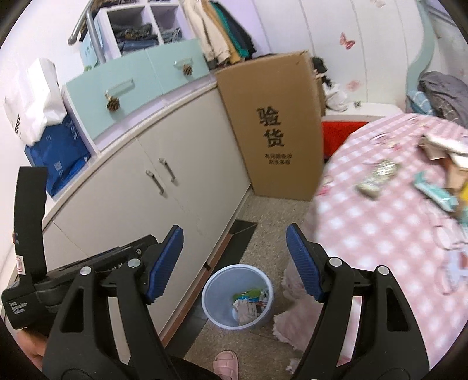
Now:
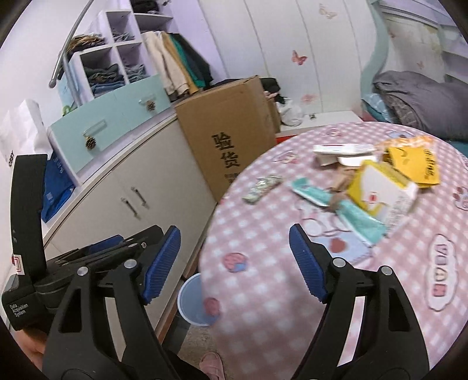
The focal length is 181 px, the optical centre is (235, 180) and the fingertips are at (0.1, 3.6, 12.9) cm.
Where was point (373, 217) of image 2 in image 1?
out of view
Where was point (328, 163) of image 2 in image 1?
[436, 157]
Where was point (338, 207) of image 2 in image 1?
[461, 213]
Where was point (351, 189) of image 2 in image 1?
[464, 194]
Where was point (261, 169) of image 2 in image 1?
[361, 150]
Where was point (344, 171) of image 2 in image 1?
[459, 171]
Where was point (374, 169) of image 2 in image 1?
out of view
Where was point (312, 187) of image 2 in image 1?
[433, 184]
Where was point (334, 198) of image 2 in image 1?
[459, 203]
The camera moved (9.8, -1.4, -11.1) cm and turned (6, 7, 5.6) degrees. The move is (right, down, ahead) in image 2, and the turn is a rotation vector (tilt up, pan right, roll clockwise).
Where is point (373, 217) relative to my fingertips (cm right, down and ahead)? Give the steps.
In image 1: out of view, so can't triangulate
Depth ≈ 16.2 cm
Right of the camera ≈ 16.1 cm
Down from the camera ≈ 4.4 cm
From the fingertips = (right, down, depth) − fingertips = (16.1, 4.4, 16.2) − (0.1, 3.6, 12.9) = (16.0, 0.8, 3.3) cm
Would the fingertips close on that exact spot? no
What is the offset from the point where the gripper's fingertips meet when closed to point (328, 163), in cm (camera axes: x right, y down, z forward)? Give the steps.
In image 1: (436, 157)
Lens distortion: too large to triangulate
Depth ≈ 26.8 cm
Right of the camera ≈ 15.2 cm
Down from the camera ≈ -2.8 cm
From the fingertips = (right, down, depth) − fingertips = (15.2, -2.8, 26.8) − (0.1, 3.6, 12.9) = (15.1, -6.4, 13.9) cm
Would the fingertips close on that exact spot? no
